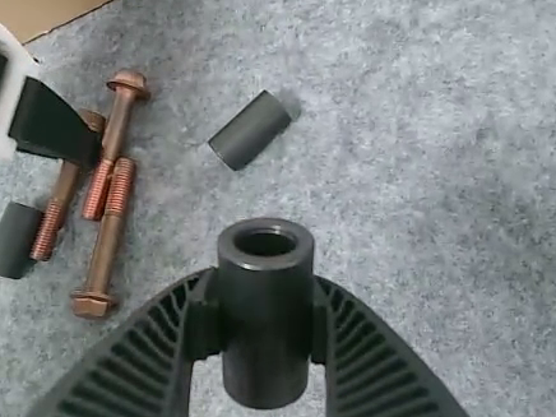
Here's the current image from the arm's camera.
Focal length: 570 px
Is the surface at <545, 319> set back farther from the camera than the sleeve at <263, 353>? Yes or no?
Yes.

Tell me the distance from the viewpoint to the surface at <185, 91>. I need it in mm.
280 millimetres.

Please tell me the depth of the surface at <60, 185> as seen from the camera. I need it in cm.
27.5 centimetres.

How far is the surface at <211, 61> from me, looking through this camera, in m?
0.281 metres.

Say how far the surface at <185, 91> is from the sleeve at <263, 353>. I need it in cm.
18.8 centimetres.

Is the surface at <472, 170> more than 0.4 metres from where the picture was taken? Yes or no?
No.

